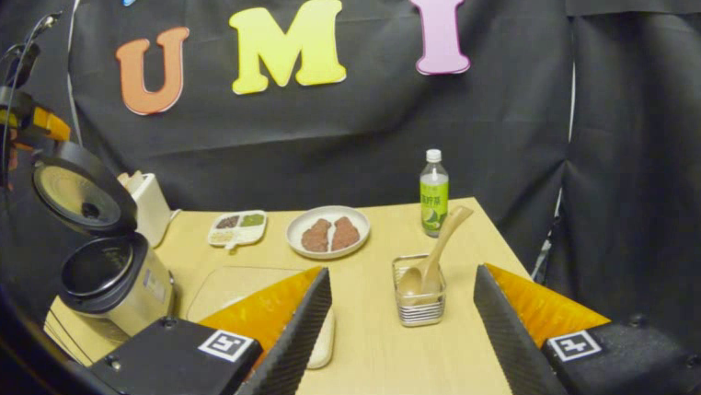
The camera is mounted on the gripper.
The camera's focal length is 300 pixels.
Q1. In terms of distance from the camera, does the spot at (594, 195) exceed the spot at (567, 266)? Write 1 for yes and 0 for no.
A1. 0

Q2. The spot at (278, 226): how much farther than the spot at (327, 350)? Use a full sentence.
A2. The spot at (278, 226) sits deeper in the scene than the spot at (327, 350), by 15.1in.

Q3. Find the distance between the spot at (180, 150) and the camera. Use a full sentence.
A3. The camera sees the spot at (180, 150) at a depth of 34.8in.

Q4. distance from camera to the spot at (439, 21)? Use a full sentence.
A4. In camera coordinates, the spot at (439, 21) has a depth of 27.9in.

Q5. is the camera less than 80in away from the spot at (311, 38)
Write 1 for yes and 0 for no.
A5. 1

